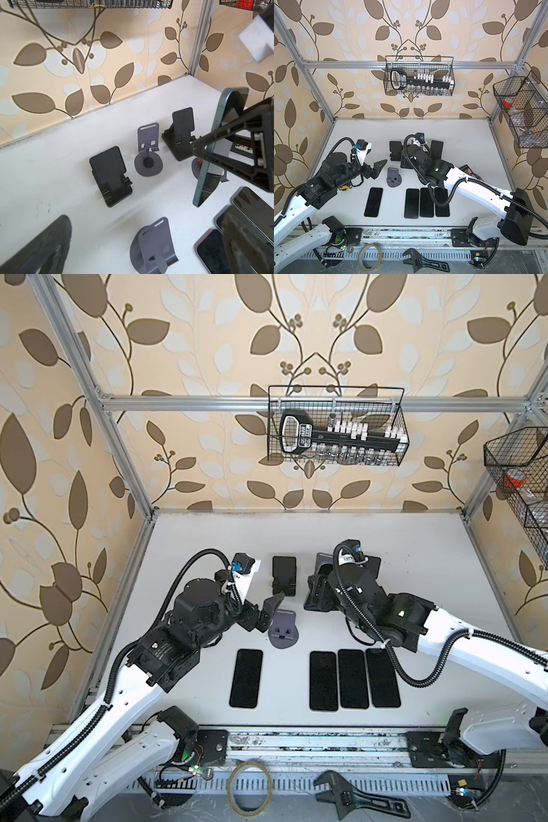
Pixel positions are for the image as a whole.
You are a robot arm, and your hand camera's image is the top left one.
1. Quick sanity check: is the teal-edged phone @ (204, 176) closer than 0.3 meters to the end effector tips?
yep
